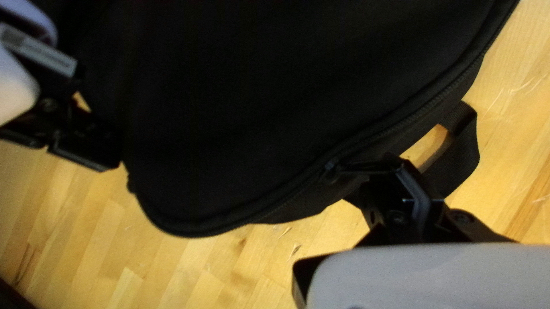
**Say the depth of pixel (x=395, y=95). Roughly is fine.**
Roughly 6 in.

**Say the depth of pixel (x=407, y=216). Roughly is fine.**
Roughly 5 in.

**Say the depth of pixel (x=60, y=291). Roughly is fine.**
Roughly 15 in.

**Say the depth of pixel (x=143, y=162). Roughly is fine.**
Roughly 7 in.

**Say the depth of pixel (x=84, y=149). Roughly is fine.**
Roughly 8 in.

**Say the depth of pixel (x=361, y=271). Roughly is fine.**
Roughly 3 in.

